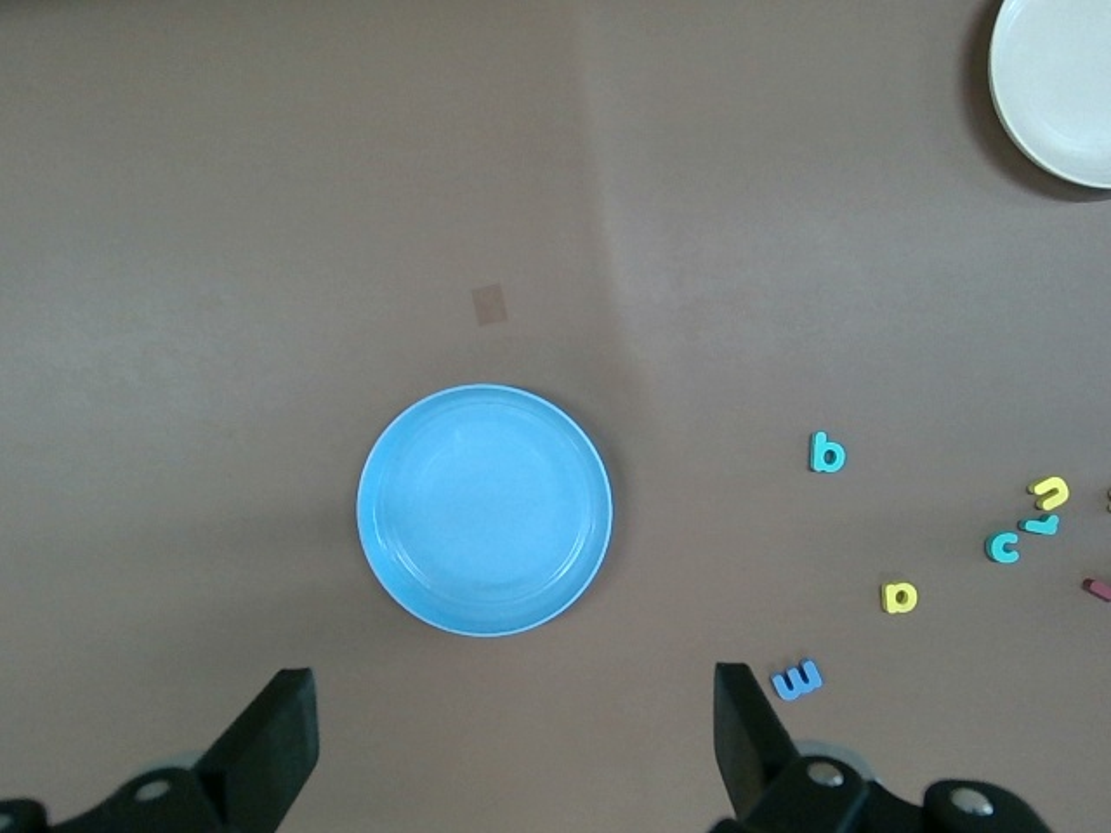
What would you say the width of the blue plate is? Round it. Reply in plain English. Approximately 20 centimeters.
